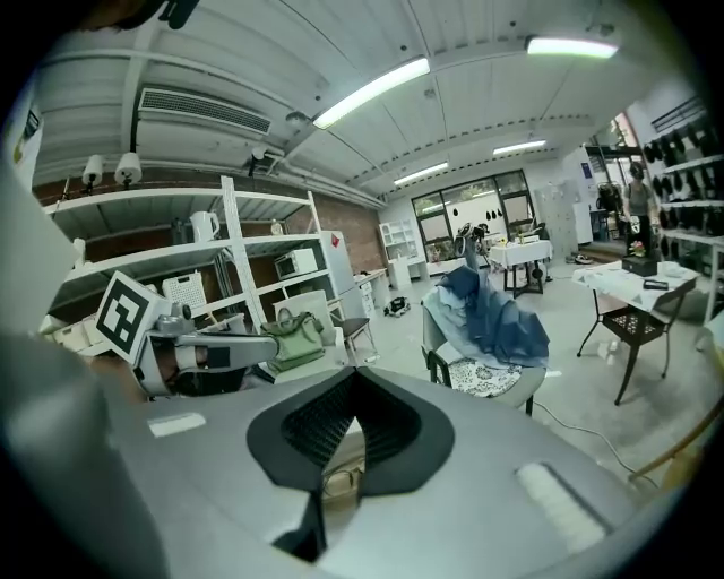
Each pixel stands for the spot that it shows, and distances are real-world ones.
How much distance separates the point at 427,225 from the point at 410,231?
0.513m

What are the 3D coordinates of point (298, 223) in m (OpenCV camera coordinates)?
(-0.958, -0.962, 2.492)

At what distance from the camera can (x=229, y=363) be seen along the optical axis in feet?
0.434

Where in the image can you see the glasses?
[338, 476]

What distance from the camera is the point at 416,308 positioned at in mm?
2719

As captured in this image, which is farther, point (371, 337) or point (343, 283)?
point (343, 283)

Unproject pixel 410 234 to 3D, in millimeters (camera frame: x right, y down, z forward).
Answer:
(1407, -1408, 4557)

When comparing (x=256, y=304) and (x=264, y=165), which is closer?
(x=256, y=304)

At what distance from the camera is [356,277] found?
111.51 inches

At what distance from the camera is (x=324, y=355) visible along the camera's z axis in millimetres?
1132

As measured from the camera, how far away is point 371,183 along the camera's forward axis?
3.797 metres

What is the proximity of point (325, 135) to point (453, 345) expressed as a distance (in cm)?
277.8

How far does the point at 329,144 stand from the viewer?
211.1 centimetres

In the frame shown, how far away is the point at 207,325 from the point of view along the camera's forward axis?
2.767ft

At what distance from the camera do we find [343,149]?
2329 mm

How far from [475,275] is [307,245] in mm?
1817

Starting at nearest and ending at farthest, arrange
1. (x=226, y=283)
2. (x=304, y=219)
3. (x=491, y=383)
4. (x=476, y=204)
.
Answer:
(x=491, y=383) → (x=226, y=283) → (x=304, y=219) → (x=476, y=204)

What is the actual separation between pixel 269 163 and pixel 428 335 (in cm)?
264.5
